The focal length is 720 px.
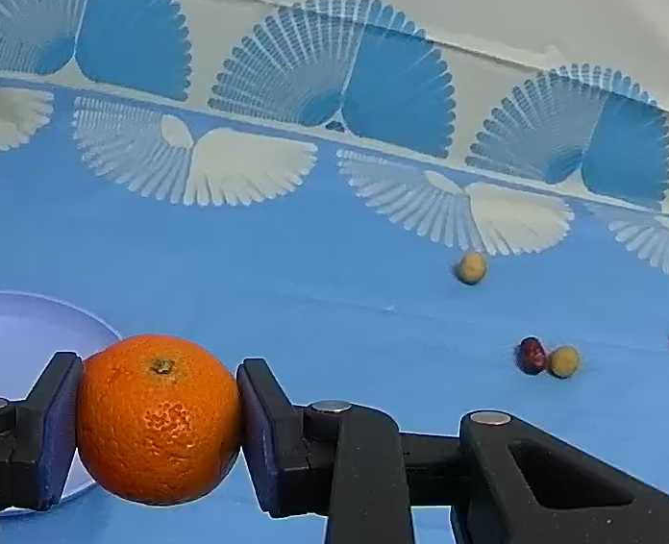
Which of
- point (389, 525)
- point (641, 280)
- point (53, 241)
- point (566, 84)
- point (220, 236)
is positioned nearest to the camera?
point (389, 525)

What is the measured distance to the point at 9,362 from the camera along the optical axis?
46.5cm

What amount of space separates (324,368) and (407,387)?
0.065m

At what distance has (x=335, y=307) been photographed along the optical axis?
0.613 m

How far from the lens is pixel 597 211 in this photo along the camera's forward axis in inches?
32.78

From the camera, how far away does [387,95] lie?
31.76 inches

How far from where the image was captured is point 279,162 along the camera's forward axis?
0.782 m

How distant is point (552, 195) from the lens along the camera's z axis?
0.843 m

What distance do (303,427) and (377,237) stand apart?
1.986ft

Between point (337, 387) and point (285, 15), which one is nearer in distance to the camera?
point (337, 387)

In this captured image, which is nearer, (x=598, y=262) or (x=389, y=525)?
(x=389, y=525)

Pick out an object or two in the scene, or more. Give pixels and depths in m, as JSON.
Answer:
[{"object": "mandarin", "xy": [157, 417], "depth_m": 0.122}]

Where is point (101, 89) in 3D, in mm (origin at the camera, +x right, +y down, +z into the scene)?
(-265, -210, 777)

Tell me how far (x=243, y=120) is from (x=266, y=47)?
0.089 meters

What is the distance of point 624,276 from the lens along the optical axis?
2.394 feet

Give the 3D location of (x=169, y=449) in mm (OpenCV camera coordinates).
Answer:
(-28, 31, 121)

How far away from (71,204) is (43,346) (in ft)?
0.704

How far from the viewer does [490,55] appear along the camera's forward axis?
79.3cm
